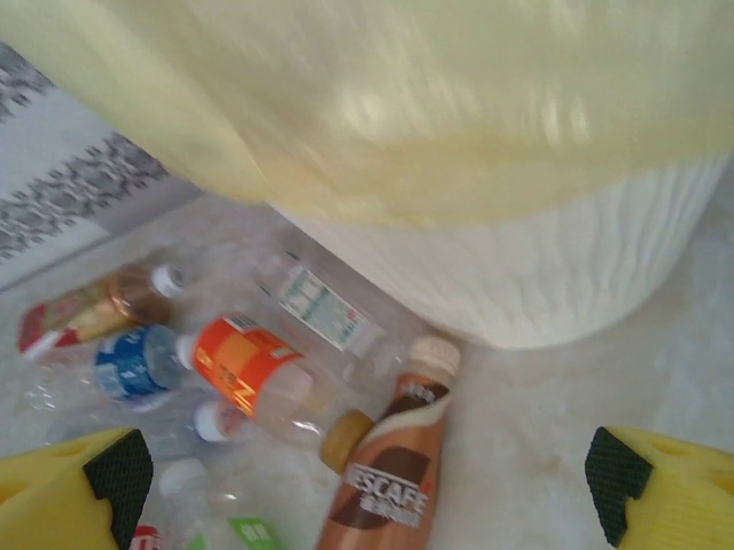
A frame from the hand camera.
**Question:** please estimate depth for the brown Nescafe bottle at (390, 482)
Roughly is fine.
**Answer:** 24 centimeters

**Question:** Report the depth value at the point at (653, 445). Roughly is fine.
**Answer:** 8 centimeters

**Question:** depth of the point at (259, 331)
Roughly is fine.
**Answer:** 34 centimeters

